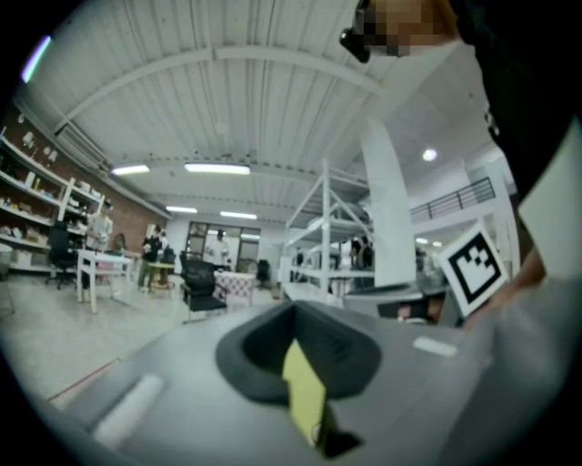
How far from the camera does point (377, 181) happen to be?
3.359ft

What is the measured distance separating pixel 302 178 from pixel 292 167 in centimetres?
29.2

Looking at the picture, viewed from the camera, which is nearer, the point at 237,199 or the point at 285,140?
the point at 285,140

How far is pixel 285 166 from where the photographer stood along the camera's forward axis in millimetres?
2475

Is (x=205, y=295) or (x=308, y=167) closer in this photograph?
(x=205, y=295)

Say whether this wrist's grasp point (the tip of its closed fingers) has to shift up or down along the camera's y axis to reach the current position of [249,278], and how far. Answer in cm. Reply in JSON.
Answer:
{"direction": "down", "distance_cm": 69.0}

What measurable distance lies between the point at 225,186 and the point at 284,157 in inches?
75.81

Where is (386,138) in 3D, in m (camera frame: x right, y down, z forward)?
(0.932, -0.952, 1.050)

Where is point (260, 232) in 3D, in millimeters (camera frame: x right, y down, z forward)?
(-1173, -47, 4915)

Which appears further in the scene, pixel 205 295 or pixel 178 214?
pixel 178 214

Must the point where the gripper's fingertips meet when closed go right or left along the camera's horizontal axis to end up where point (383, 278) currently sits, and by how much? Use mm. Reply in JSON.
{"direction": "right", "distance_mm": 665}

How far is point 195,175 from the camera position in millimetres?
2721

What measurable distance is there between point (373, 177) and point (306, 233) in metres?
0.854

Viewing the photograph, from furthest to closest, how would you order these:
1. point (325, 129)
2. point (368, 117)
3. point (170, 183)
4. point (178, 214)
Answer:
1. point (178, 214)
2. point (170, 183)
3. point (325, 129)
4. point (368, 117)

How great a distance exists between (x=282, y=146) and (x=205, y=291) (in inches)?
99.43

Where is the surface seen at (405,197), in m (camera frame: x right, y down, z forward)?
(0.911, -0.292, 0.911)

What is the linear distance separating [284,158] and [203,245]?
4110 mm

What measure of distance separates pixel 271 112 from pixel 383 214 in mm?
1763

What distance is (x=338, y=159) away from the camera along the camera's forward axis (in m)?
2.164

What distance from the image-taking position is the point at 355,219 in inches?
42.01

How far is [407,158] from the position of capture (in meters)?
1.779

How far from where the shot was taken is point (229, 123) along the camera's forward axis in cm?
152.6

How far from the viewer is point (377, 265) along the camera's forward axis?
37.62 inches

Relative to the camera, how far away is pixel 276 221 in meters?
5.088

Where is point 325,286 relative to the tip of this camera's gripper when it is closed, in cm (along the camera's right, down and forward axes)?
(22.1, 31.9, 81.2)

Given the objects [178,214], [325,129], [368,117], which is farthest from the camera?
[178,214]

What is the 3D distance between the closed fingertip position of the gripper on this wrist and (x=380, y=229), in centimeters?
110.4
